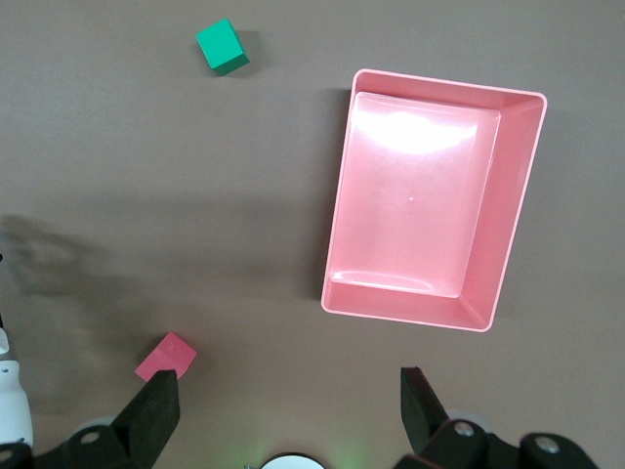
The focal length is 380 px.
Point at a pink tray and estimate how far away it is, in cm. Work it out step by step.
Position in the image: (439, 151)
Opposite edges: (337, 188), (518, 214)
Size in pixels = √((518 - 337)² + (214 - 188)²) = 183 px
True size ≈ 25.6 cm
Distance = focal length × true size / size in pixels = 380 × 25.6 / 183 = 53.2 cm
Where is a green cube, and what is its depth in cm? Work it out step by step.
Position in the image: (220, 44)
Opposite edges: (205, 56), (238, 39)
Size in pixels = √((238 - 205)² + (56 - 39)²) = 37 px
True size ≈ 5.1 cm
Distance = focal length × true size / size in pixels = 380 × 5.1 / 37 = 52.4 cm
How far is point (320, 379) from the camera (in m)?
0.67
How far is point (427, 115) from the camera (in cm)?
56.3
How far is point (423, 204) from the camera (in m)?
0.59
